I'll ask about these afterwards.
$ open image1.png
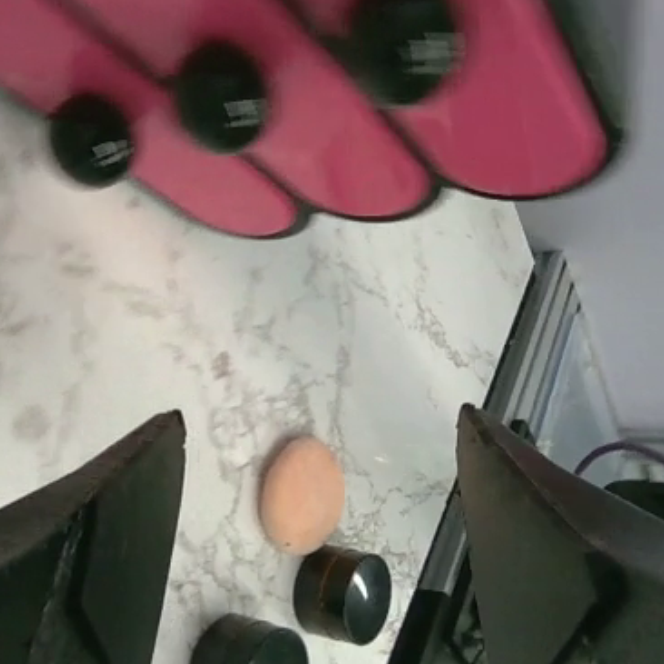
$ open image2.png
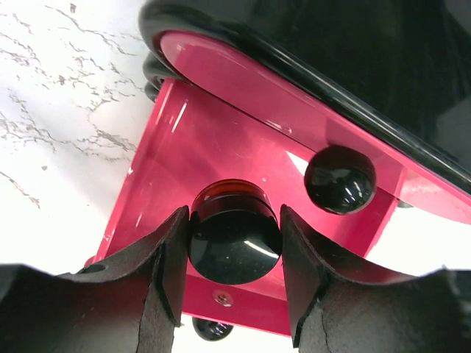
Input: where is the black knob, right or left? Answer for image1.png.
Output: left
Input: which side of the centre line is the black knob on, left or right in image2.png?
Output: right
